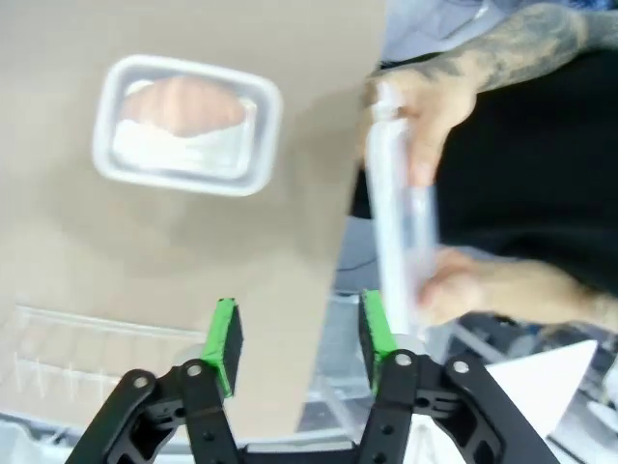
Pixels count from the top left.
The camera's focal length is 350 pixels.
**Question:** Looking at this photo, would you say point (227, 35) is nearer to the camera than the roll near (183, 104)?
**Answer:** No.

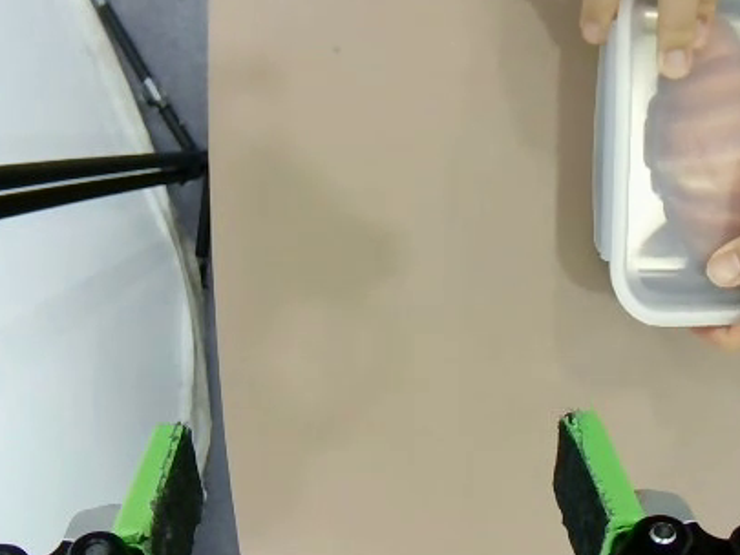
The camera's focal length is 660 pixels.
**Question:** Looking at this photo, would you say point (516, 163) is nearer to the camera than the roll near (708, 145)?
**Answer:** No.

